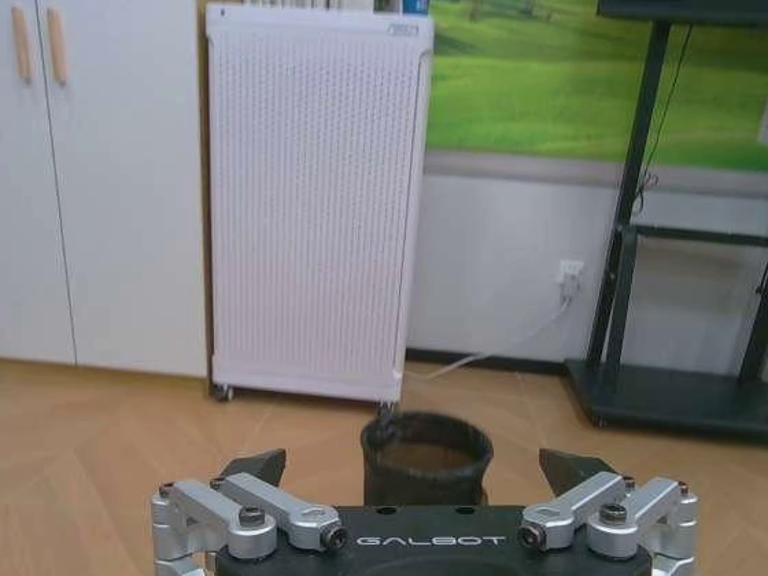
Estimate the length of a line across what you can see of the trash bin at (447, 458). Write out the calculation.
Actual span ~ 21.7 cm
Edge pixels: (364, 458), (493, 458)
Span in pixels = 493 - 364 = 129 px
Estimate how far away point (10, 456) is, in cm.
125.8
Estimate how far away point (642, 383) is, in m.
1.811
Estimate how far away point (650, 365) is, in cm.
200.9
